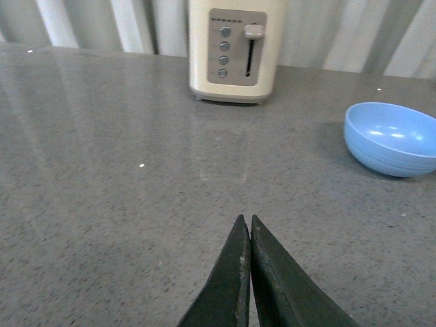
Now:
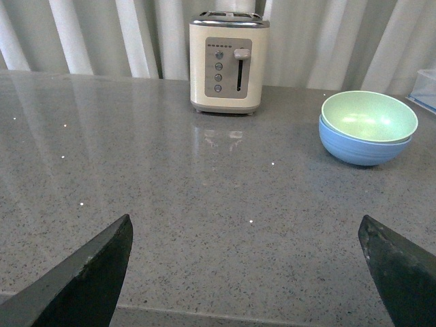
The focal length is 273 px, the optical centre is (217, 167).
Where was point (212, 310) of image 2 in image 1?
out of view
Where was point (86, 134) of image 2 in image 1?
[65, 128]
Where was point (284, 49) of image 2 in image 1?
[300, 23]
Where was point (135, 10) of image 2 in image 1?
out of view
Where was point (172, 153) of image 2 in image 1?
[167, 157]
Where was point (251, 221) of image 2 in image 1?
hidden
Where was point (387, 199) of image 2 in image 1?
[432, 227]
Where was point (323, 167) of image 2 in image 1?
[349, 179]
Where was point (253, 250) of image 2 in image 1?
hidden
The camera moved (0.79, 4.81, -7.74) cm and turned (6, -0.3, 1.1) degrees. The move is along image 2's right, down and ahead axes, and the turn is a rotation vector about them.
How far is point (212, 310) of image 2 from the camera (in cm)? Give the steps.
Same point in image 1: out of view, so can't triangulate
Depth by eye ≈ 21.8 cm
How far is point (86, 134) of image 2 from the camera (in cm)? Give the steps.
Same point in image 1: (65, 128)
Lens distortion: small
With the camera's turn undone = (65, 128) rotated by (-6, 0.3, -1.1) degrees = (68, 160)
Parallax in y = 160 - 134 = 26 px
Pixels from centre = 160 - 167 = -7 px
Depth = (focal length · move down - pixels from centre · move ahead) / parallax = (273 · 4.81 - (-7) · (-7.74)) / 26 = (1313.13 - 54.18) / 26 = 1258.95 / 26 = 48.4 cm
